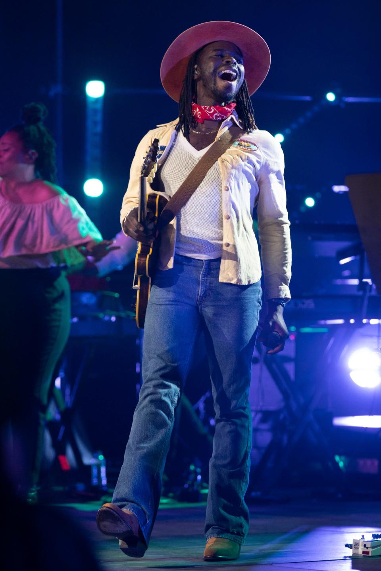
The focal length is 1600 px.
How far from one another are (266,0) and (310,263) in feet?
18.5

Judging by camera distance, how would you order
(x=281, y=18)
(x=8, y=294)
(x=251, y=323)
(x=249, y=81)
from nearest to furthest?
1. (x=251, y=323)
2. (x=249, y=81)
3. (x=8, y=294)
4. (x=281, y=18)

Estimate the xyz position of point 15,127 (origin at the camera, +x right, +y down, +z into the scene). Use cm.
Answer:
(-104, -94, 952)

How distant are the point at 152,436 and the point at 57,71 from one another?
1104cm

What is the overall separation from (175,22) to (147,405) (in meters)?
10.6

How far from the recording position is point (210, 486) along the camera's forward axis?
602 centimetres

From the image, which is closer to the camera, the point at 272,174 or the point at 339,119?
the point at 272,174

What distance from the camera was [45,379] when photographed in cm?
897

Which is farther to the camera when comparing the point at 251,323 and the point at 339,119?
the point at 339,119

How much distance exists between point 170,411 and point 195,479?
190 inches

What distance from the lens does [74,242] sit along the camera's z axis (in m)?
9.09

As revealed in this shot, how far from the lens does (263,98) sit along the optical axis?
662 inches

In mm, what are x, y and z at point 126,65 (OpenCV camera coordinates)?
(-664, -2296, 16656)

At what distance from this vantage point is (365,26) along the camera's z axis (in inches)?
625

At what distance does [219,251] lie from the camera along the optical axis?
6.11 metres

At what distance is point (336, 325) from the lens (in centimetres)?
1070

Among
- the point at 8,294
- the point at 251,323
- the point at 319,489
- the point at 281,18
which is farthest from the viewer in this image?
the point at 281,18

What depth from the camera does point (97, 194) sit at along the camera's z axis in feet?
54.4

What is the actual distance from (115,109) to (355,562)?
12104 millimetres

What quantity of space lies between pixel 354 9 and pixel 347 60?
0.72 m

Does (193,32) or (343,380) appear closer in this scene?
(193,32)

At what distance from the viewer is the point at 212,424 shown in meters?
11.6

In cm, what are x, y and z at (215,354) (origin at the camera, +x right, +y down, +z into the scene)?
(9, 26, 611)
